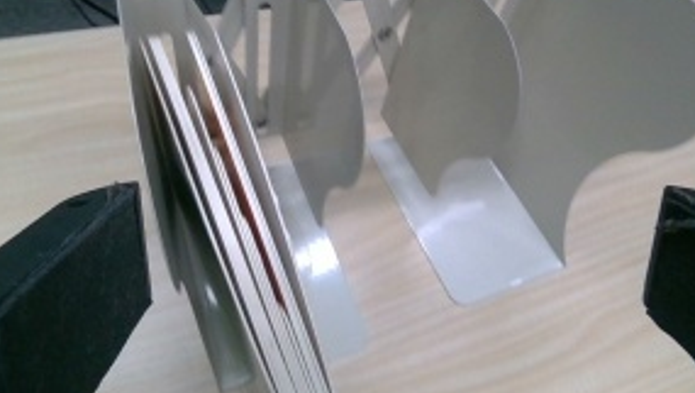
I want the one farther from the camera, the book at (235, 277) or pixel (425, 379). Looks like pixel (425, 379).
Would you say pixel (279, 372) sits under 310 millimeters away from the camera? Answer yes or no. yes
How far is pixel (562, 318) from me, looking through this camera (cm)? The camera is 32.5 centimeters from pixel (562, 318).
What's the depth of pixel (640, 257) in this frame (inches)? Depth: 14.3 inches.
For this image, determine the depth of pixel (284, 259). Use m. It's 0.178 meters away.
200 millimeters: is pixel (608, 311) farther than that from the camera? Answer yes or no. yes
